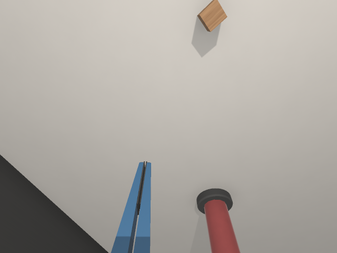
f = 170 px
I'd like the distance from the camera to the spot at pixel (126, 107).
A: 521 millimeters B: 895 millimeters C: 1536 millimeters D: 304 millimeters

D

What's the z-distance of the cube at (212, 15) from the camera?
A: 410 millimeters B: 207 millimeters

B

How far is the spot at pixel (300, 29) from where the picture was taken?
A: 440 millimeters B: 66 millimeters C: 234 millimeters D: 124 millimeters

C

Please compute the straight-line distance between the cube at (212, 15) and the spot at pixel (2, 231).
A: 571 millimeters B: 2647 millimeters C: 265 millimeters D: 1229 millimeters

A

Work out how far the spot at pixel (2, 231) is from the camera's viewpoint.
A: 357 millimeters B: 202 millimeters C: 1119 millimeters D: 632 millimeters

A

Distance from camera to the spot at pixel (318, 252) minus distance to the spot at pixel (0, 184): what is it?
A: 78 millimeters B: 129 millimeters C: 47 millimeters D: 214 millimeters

D

